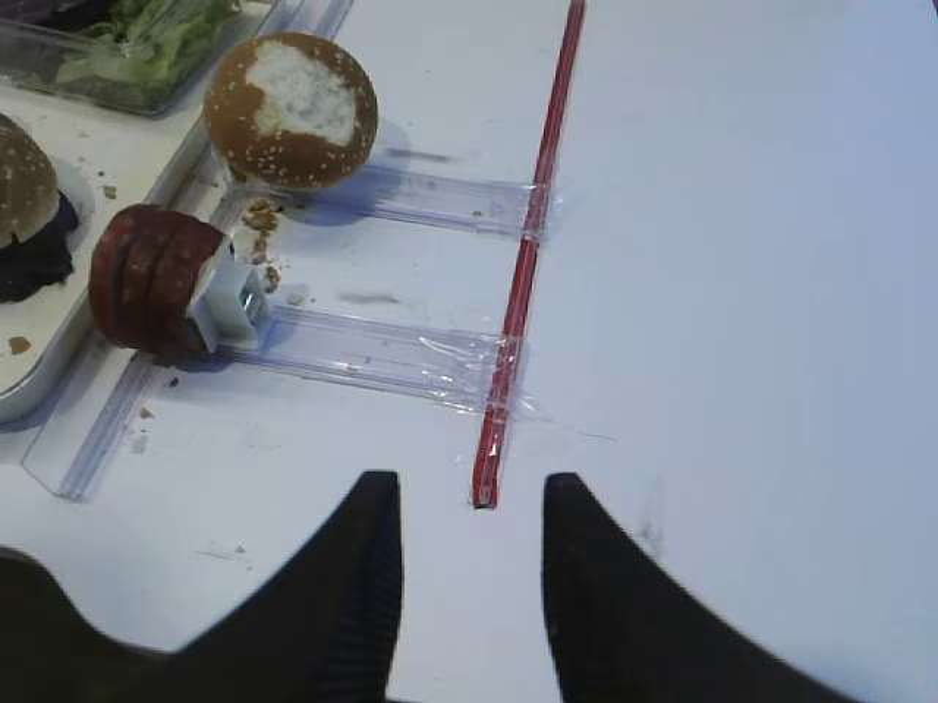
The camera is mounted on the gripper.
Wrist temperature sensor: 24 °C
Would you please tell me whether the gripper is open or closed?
The gripper is open.
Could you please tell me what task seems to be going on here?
The robot seems to be assembling burgers.
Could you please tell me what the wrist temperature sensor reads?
The wrist temperature sensor reads 24 °C.
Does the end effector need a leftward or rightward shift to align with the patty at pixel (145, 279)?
left
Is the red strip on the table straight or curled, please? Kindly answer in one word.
Straight
